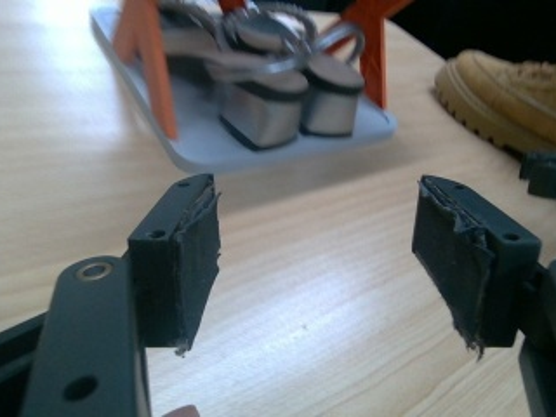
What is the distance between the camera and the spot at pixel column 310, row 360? 8.0 in
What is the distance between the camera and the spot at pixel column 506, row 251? 2.9 in
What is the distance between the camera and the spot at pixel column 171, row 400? 6.8 in
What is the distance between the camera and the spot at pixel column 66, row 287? 2.7 in
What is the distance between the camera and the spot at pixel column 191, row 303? 3.4 in
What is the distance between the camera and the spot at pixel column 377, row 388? 7.9 in
